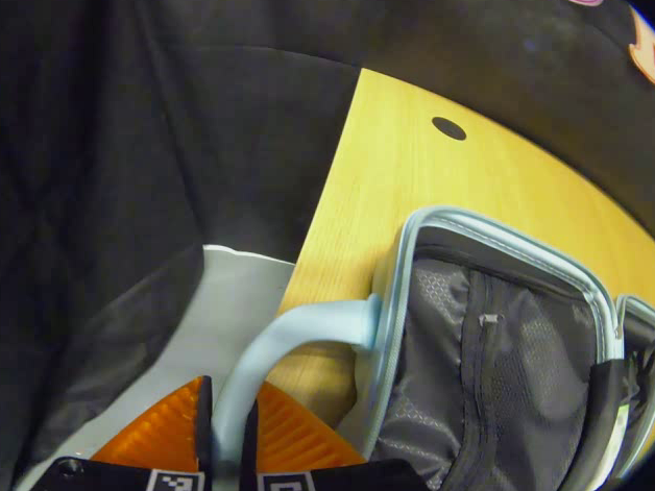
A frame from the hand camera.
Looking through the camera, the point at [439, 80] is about 488 millimetres away.
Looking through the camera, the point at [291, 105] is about 562 millimetres away.
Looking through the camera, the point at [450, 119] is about 476 millimetres away.
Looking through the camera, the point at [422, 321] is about 204 millimetres away.
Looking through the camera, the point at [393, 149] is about 373 millimetres away.
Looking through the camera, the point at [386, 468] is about 68 millimetres away.
